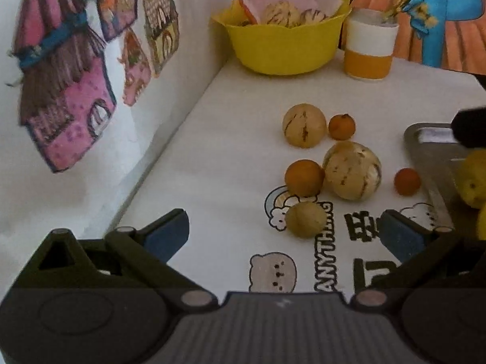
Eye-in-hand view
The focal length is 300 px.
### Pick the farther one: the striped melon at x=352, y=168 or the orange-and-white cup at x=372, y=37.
The orange-and-white cup, by depth.

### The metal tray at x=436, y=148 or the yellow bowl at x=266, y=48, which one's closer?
The metal tray sits closer.

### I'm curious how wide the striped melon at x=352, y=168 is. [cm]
About 4.4 cm across.

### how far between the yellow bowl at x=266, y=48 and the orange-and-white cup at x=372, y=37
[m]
Just about 0.155 m.

